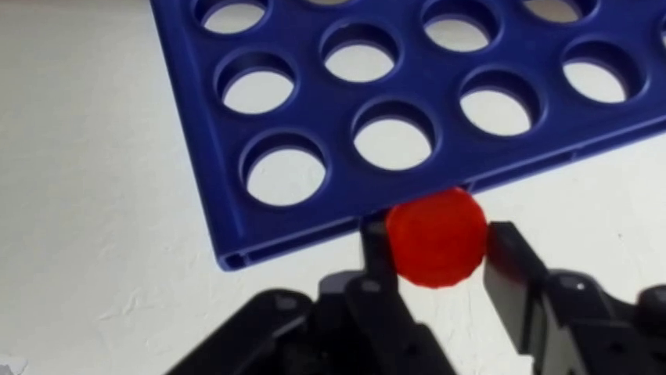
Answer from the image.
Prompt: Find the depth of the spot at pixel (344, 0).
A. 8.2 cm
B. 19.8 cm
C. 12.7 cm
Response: B.

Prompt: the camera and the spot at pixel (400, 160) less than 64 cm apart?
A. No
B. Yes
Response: B.

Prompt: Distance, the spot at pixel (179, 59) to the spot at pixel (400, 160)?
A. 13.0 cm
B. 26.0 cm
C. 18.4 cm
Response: B.

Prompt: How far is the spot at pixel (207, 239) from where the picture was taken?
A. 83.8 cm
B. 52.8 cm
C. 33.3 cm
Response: C.

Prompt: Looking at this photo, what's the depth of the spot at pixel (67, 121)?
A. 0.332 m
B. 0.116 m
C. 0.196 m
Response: A.

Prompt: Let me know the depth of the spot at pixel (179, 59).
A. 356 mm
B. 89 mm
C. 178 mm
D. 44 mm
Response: C.

